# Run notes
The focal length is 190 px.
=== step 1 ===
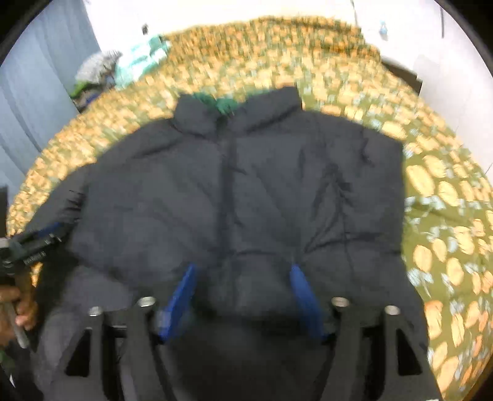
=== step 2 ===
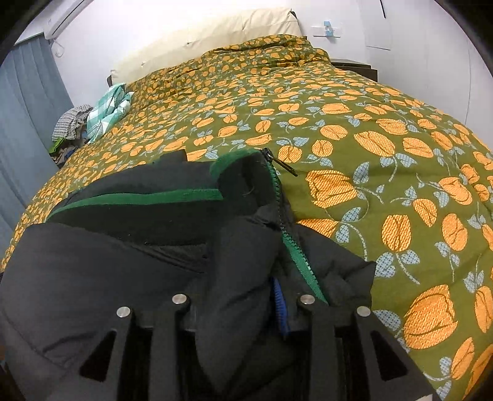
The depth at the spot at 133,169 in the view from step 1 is 22.3cm.
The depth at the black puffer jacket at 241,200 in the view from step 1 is 17.1cm.
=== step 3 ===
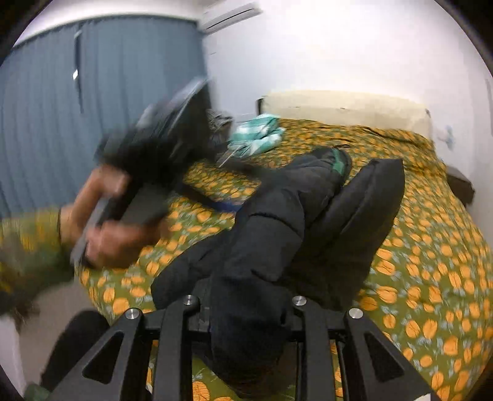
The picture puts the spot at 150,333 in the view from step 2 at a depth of 6.1cm.
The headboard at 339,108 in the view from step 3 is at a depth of 124.1cm.
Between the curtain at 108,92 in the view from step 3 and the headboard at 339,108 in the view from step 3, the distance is 212.6cm.
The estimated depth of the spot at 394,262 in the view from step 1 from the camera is 11.1cm.
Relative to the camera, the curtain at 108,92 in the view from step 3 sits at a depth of 121.2cm.
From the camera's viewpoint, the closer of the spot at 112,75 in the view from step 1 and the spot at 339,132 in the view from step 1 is the spot at 339,132 in the view from step 1.
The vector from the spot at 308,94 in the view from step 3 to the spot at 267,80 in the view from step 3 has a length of 54.5cm.
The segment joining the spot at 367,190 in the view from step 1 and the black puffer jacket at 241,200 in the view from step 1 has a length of 12.2cm.
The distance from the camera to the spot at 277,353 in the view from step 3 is 6.8cm.
